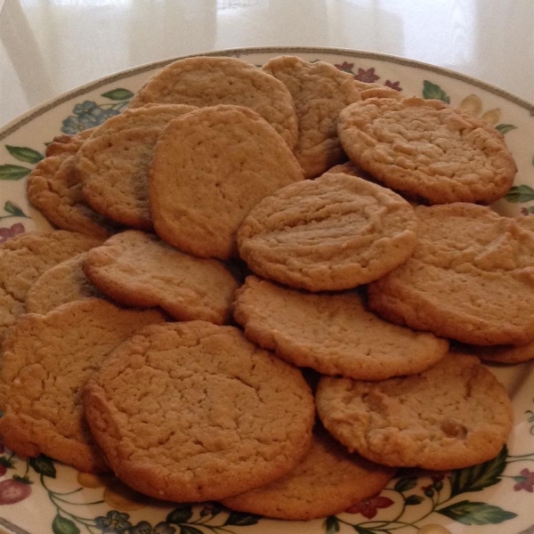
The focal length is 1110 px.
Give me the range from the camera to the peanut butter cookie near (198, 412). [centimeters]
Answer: 35.4 centimeters
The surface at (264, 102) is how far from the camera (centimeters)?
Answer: 44.2 centimeters
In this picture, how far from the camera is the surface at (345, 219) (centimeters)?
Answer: 39.6 centimeters
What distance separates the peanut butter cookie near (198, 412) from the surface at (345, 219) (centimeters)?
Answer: 9.1 centimeters
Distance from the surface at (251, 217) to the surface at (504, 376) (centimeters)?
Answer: 10.5 centimeters
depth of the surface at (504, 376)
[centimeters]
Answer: 38.3 centimeters
